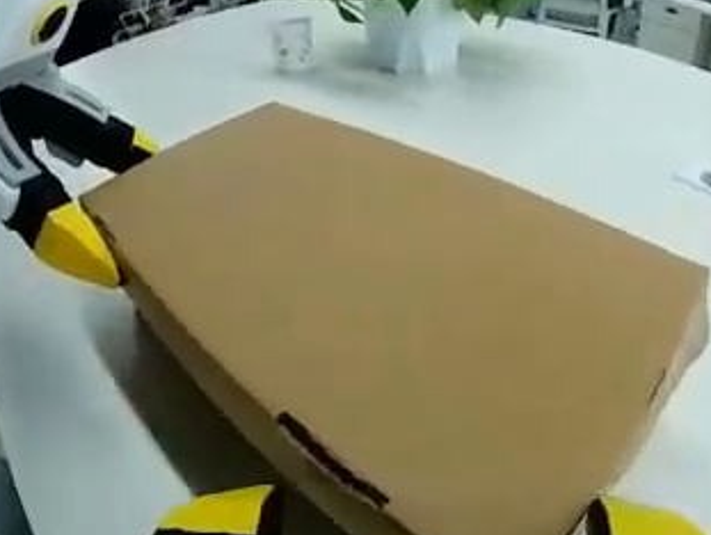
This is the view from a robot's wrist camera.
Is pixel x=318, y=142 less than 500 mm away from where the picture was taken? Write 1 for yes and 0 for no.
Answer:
1
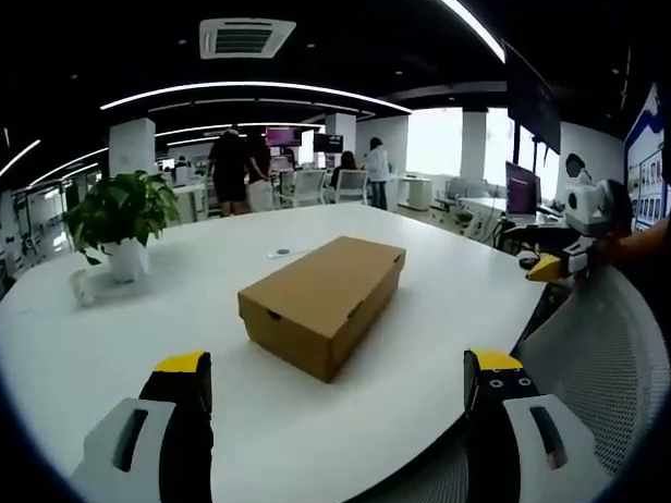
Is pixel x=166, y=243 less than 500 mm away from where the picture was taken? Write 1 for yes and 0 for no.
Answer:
0
